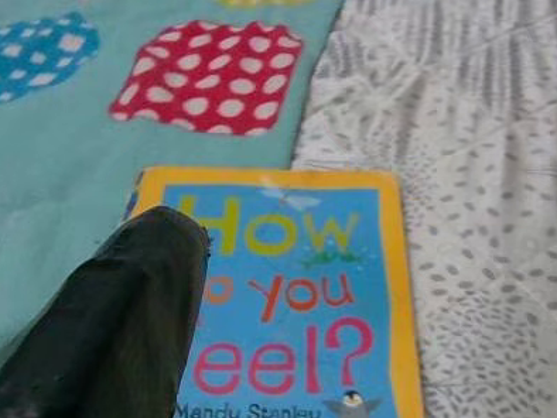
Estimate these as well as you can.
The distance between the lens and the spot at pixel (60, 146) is 43 centimetres.
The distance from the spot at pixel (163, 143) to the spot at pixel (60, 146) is 7 centimetres.
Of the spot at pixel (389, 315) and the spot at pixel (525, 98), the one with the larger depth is the spot at pixel (525, 98).
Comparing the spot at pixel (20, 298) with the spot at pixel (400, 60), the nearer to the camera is the spot at pixel (20, 298).
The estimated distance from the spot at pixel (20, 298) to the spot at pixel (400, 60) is 34 centimetres.
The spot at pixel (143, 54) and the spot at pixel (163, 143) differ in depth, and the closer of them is the spot at pixel (163, 143).
